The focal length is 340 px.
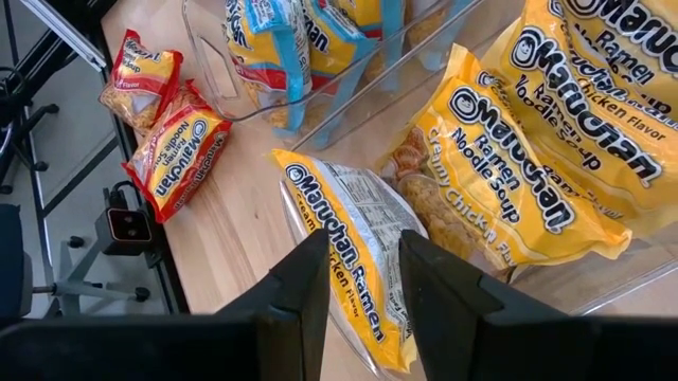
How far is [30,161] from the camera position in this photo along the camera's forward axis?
2310 mm

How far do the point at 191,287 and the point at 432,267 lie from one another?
35.8 cm

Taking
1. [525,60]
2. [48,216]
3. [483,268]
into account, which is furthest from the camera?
[48,216]

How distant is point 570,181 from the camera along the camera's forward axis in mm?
182

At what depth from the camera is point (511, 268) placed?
0.652ft

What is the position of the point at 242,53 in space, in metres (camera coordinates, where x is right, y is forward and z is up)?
(-0.070, 0.257, 0.102)

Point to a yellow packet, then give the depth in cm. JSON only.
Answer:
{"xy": [355, 254], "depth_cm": 18.4}

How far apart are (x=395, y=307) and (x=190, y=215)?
0.30 meters

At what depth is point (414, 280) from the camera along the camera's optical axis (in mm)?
92

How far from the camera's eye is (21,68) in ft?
2.09

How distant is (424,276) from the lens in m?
0.09

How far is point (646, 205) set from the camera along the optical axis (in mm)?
159

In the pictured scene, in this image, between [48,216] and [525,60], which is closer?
[525,60]

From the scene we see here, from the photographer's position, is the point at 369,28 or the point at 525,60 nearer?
the point at 525,60

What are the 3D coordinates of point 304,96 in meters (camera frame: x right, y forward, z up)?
(-0.024, 0.266, 0.072)

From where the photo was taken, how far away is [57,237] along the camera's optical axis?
198.2 centimetres

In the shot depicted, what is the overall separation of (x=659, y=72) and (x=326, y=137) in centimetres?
23.2

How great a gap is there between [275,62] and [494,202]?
0.574 feet
